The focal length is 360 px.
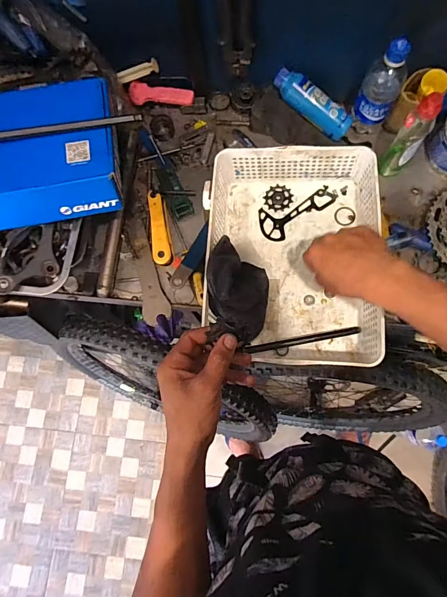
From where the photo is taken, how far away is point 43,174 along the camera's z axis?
49.0 cm

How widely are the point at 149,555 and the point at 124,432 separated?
1.083 meters

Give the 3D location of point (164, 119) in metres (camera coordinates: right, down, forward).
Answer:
(-0.110, -0.336, 0.674)

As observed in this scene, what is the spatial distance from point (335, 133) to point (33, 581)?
1.683 metres

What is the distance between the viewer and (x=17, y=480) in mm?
1365

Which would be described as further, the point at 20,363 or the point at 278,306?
the point at 20,363

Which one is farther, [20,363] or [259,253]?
[20,363]

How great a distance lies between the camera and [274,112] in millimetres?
645

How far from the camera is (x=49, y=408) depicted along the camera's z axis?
1.433 meters

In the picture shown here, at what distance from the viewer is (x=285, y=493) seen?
0.407m

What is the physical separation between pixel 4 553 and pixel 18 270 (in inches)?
50.91

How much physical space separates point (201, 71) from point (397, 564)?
0.715 metres

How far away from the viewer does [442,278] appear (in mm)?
593

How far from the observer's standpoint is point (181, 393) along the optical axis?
1.207ft

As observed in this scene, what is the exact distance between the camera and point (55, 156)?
0.486m

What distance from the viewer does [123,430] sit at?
137.7 centimetres

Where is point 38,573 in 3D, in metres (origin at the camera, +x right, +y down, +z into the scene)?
(-0.646, 0.964, 1.282)

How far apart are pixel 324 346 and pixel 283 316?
0.078 metres

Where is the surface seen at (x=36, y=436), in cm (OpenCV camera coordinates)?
(-71.9, 53.0, 140.3)

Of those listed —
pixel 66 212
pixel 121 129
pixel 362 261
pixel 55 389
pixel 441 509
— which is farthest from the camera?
pixel 55 389

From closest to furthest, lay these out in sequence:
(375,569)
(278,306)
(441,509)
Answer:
(375,569)
(278,306)
(441,509)

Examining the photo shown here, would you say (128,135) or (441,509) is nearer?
(128,135)

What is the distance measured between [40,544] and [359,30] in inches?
68.09
